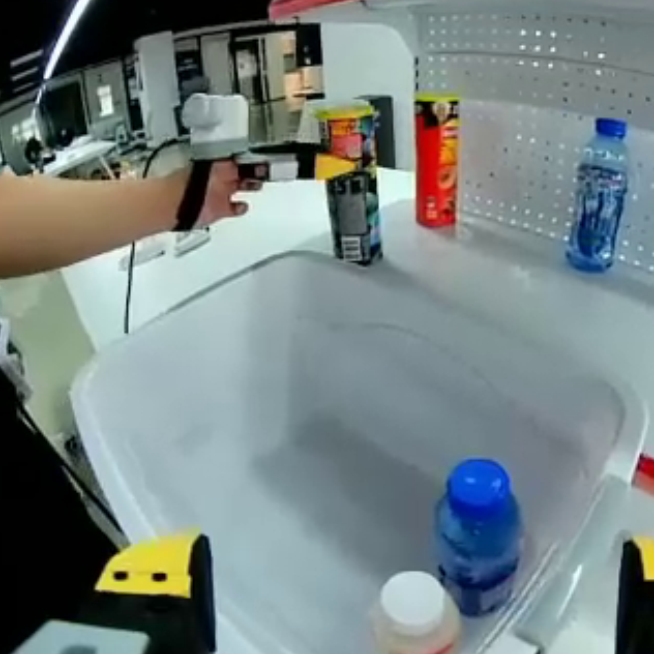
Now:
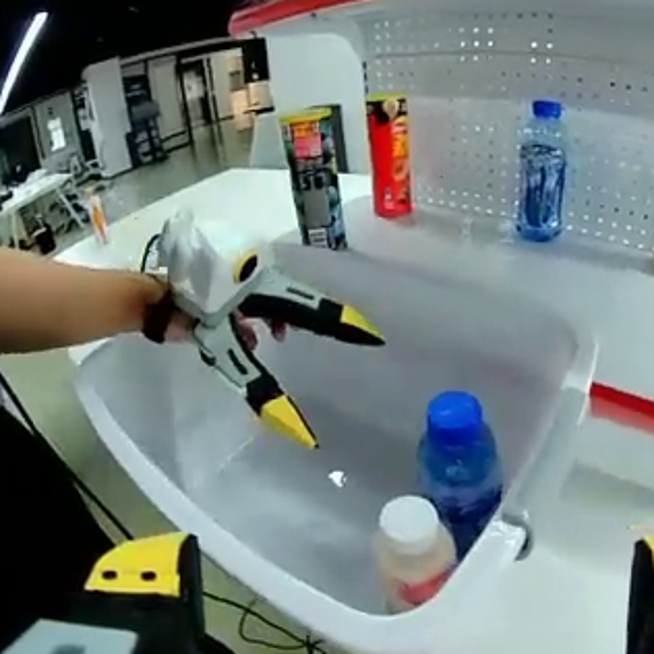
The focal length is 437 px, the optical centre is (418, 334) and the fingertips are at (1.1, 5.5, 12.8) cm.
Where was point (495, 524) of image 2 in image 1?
[508, 637]
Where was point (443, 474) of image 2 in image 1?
[458, 546]
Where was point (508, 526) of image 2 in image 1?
[521, 643]
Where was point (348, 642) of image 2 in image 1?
out of view
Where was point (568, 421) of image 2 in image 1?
[604, 515]
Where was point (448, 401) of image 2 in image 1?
[474, 470]
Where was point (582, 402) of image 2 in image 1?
[623, 492]
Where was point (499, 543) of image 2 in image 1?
out of view
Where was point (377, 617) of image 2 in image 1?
out of view
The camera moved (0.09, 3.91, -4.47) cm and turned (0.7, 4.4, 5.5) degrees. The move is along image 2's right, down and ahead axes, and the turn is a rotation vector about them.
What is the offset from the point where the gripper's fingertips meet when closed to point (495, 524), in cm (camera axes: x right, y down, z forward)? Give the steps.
In image 1: (508, 637)
Lens distortion: too large to triangulate
Depth by eye ≈ 20.9 cm
Right of the camera ≈ 4.0 cm
Down from the camera ≈ 9.9 cm
From the fingertips = (right, down, depth) - fingertips = (4.0, 9.9, 20.9) - (1.1, 5.5, 12.8) = (2.9, 4.4, 8.1) cm
Would closing now pinch that exact spot? no
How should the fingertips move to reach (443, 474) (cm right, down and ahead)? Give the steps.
In image 1: (458, 546)
Lens distortion: too large to triangulate
Depth by eye ≈ 31.7 cm
Right of the camera ≈ 1.9 cm
Down from the camera ≈ 10.6 cm
From the fingertips = (right, down, depth) - fingertips = (1.9, 10.6, 31.7) - (1.1, 5.5, 12.8) = (0.8, 5.1, 18.9) cm
Would closing now pinch that exact spot? no
